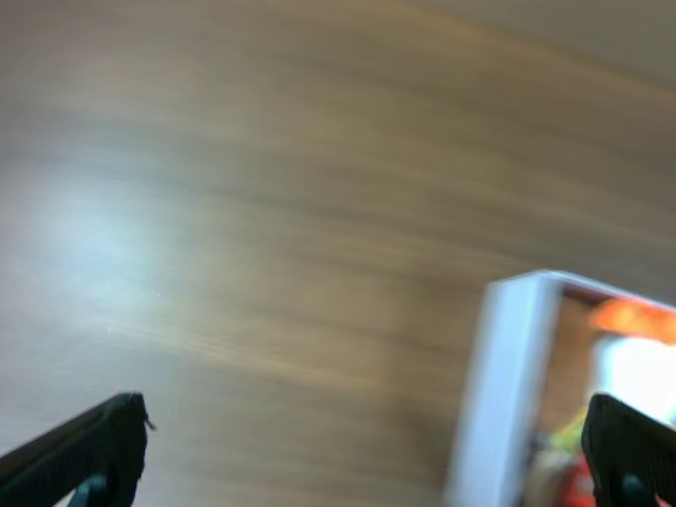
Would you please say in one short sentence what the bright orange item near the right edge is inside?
The bright orange item is inside an open white box.
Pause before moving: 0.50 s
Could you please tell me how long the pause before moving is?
0.50 s
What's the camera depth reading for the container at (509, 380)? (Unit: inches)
12.5 inches.
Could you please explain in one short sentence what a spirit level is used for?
A spirit level is used to check whether a surface is perfectly horizontal or vertical.
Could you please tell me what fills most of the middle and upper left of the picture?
A wood-grain surface
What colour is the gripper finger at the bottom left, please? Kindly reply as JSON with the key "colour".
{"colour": "black"}
